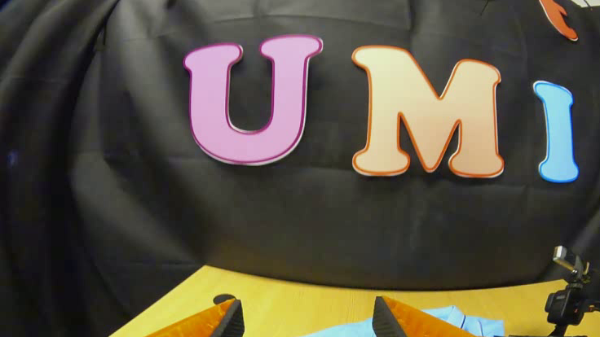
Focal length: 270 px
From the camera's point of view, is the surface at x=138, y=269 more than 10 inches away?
yes
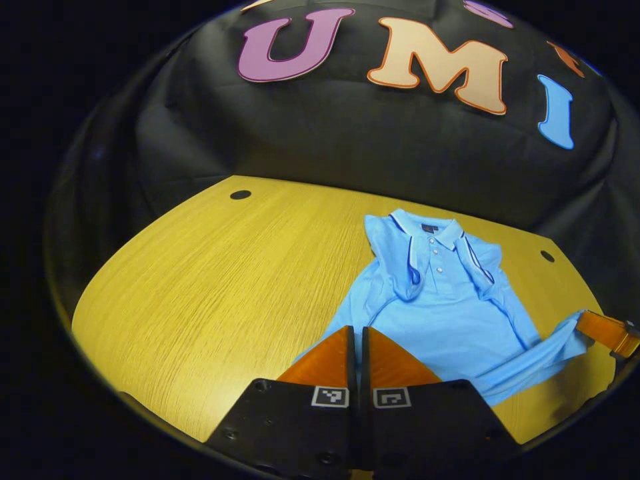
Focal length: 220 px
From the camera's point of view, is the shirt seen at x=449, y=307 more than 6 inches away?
yes
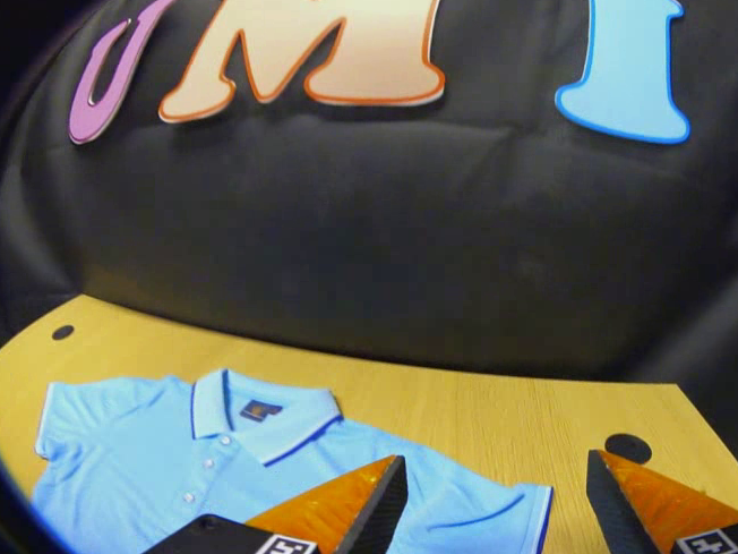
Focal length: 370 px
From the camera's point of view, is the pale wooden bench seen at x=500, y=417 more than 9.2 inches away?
yes
